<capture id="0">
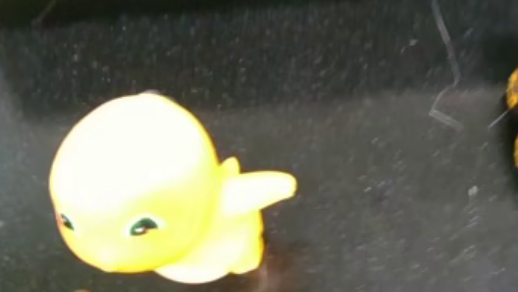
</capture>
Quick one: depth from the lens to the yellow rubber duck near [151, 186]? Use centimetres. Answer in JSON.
{"estimate_cm": 17.4}
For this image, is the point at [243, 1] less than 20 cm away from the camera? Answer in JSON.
{"estimate": false}
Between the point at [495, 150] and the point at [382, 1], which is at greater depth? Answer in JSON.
{"estimate": "point at [382, 1]"}
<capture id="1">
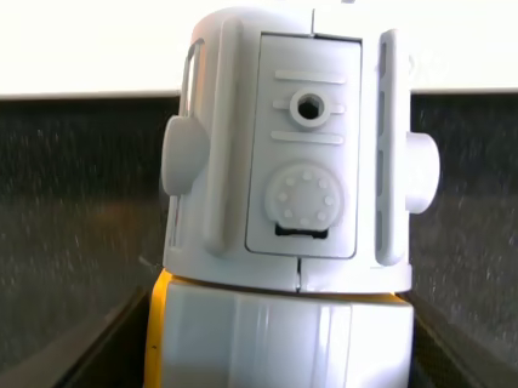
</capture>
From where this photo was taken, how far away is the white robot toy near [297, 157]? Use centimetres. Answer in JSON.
{"estimate_cm": 7.2}
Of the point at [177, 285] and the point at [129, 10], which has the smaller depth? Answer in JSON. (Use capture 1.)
{"estimate": "point at [177, 285]"}
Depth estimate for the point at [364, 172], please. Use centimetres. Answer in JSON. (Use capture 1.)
{"estimate_cm": 7.3}
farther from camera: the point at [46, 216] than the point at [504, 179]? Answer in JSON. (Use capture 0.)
{"estimate": true}
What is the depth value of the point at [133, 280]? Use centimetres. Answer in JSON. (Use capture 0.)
{"estimate_cm": 29.9}
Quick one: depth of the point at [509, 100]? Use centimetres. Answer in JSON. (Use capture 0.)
{"estimate_cm": 30.3}
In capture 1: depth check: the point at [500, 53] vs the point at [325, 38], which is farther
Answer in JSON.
{"estimate": "point at [500, 53]"}
